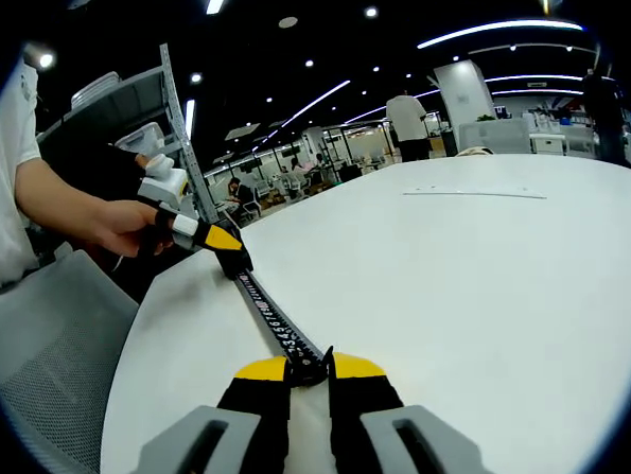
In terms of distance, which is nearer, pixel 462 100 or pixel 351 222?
pixel 351 222

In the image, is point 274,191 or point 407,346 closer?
point 407,346

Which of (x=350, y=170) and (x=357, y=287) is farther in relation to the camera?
(x=350, y=170)

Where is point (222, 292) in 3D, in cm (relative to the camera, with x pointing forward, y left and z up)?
(28.4, 12.8, -7.5)

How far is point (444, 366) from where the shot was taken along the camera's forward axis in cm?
9.2

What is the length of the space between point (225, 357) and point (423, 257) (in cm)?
20.3

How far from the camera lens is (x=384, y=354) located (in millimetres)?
117

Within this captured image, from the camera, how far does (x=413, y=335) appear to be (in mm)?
122

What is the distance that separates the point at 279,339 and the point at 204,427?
3.87 inches

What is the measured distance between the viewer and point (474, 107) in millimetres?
3188

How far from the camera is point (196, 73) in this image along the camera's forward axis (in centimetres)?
187.0

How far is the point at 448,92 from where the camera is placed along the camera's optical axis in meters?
3.491

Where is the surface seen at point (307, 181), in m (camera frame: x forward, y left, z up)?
(4.869, 0.184, 1.219)

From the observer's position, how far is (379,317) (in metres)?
0.150

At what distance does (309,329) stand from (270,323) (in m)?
0.030

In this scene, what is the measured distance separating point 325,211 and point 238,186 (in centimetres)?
433.6

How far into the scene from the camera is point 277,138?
17.491ft
